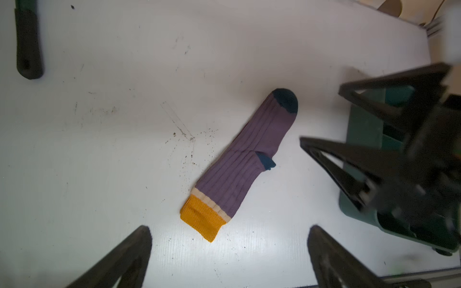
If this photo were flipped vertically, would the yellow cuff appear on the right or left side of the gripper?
Left.
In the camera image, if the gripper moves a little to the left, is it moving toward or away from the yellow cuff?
Toward.
